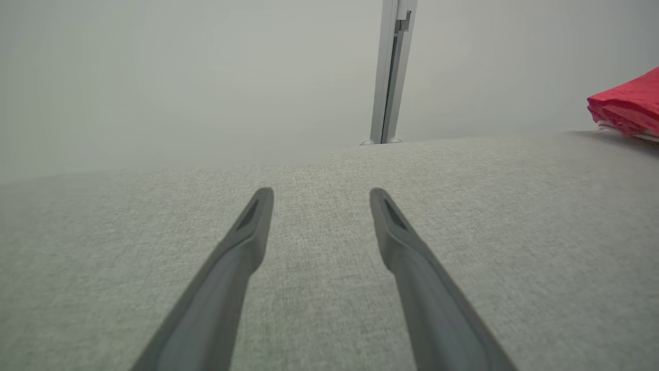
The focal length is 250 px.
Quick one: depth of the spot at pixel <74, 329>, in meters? 0.105 meters
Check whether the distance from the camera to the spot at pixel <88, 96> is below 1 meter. yes
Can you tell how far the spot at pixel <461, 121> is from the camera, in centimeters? 63.0 centimeters
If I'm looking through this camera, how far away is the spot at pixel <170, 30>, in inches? 17.0 inches
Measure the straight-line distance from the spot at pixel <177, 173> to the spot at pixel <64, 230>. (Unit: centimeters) 9.2 centimeters
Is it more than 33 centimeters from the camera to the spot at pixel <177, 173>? no
